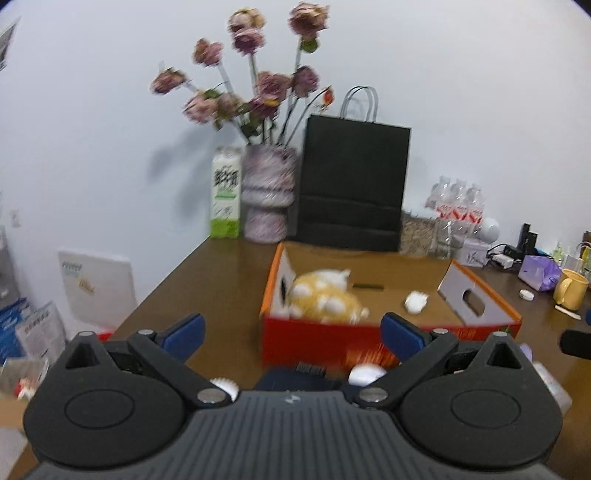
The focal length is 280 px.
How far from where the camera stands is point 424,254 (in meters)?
0.703

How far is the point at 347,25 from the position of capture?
1.968ft

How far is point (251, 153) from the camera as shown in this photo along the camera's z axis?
2.091 ft

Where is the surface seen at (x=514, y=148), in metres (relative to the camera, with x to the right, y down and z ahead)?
(0.753, -0.335, 0.670)

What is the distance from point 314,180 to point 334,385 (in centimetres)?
51.7

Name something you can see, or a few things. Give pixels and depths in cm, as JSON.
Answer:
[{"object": "box", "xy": [369, 341], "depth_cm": 26.5}, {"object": "tabletop", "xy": [207, 280], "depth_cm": 48.1}]

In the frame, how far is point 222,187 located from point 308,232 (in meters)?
0.248

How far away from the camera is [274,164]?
24.89 inches

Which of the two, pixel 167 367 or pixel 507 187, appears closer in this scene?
pixel 167 367

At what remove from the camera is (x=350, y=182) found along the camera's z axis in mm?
651

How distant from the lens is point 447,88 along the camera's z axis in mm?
638

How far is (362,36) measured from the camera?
609 millimetres

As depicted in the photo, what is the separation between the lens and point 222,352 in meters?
0.307

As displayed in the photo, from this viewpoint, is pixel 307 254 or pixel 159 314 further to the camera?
pixel 307 254

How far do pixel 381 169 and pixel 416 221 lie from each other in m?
0.165

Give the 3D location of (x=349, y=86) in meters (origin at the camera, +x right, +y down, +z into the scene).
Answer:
(0.158, -0.450, 0.667)

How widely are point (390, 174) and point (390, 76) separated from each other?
31.3 centimetres

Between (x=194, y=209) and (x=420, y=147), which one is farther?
(x=194, y=209)
